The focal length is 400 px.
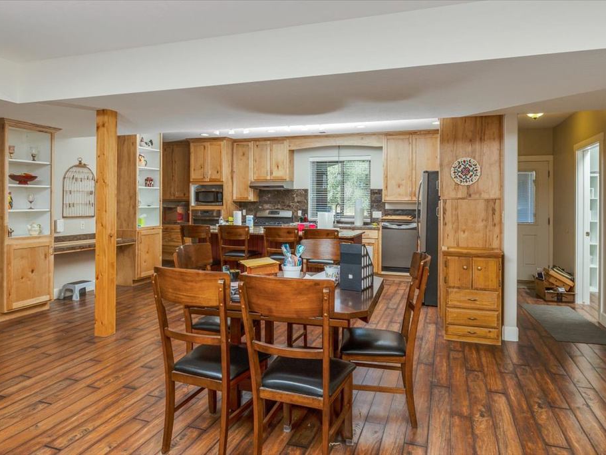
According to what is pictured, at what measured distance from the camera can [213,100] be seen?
3.54m

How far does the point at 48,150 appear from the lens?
497 centimetres

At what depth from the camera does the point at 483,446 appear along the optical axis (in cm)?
208

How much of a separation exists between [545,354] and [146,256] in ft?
18.0

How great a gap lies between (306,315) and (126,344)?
2.66 meters

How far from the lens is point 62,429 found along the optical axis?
2314 mm

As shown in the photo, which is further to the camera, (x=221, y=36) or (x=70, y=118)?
(x=70, y=118)

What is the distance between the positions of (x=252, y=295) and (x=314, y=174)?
20.4 ft

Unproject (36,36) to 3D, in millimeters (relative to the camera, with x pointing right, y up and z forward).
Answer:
(-2074, 1487, 3152)

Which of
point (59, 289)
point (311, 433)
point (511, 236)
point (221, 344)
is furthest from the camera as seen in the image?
point (59, 289)

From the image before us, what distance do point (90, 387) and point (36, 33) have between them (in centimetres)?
267

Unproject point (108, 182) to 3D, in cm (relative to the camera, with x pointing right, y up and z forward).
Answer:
(-189, 43, 391)

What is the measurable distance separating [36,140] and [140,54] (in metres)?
2.49

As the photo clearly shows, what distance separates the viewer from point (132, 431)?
2277 mm

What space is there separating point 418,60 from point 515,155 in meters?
1.80

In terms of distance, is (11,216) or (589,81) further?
(11,216)

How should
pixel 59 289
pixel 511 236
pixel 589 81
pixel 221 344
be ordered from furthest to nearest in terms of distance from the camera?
1. pixel 59 289
2. pixel 511 236
3. pixel 589 81
4. pixel 221 344

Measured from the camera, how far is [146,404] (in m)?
2.58

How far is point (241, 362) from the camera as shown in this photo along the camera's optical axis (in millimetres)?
2065

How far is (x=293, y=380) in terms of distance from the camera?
6.00 feet

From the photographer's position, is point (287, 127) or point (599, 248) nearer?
point (599, 248)

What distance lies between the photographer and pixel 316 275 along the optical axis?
2819mm

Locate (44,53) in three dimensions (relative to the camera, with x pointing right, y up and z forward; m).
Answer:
(-2.25, 1.52, 3.53)
